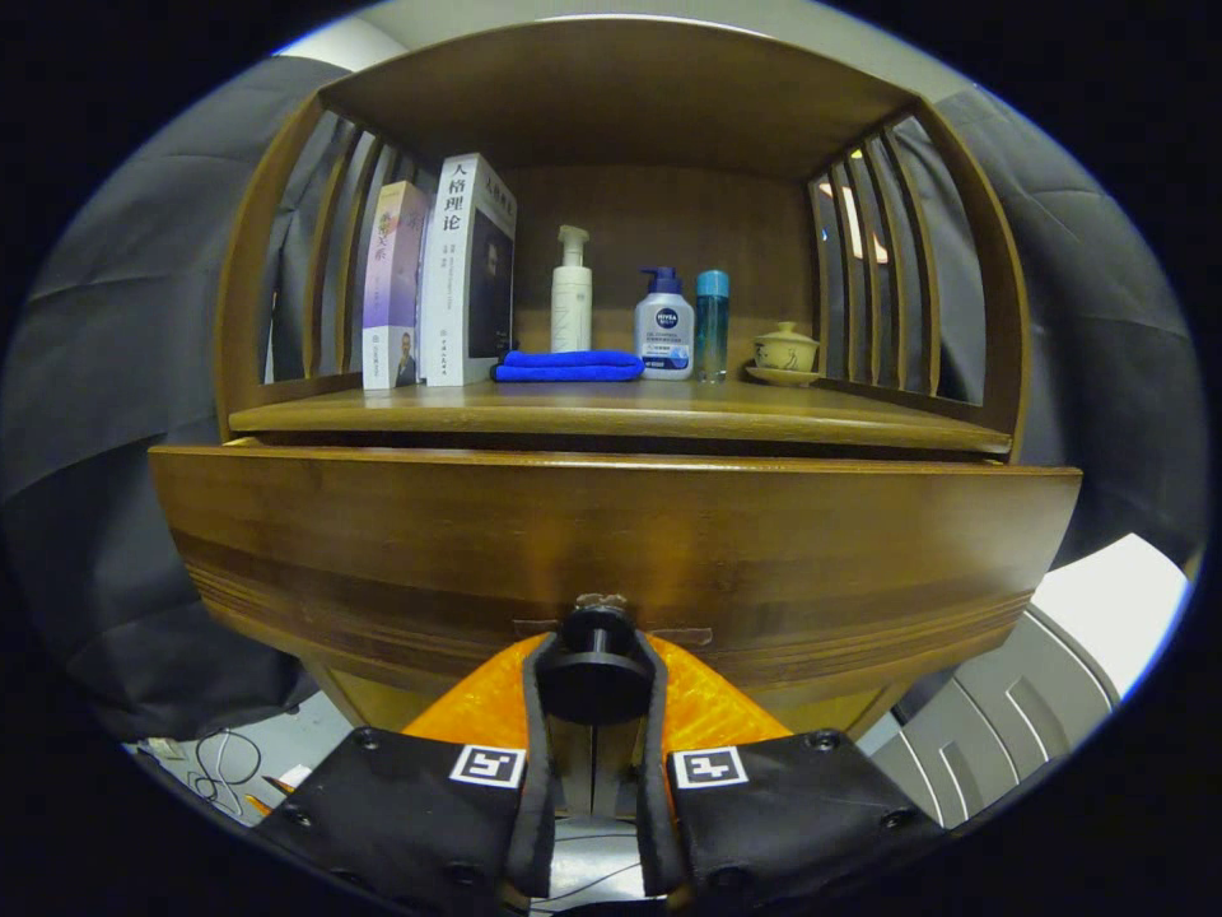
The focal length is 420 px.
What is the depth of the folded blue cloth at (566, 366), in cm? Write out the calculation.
Actual size ≈ 13.5 cm
Endpoints: (496, 367), (643, 365)
Apparent size = sqrt((643 - 496)^2 + (367 - 365)^2) = 147 px
Distance = focal length * actual size / apparent size = 420 * 13.5 / 147 = 38.6 cm
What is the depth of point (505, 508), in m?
0.13
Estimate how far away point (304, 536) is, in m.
0.14
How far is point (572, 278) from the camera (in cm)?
39.6
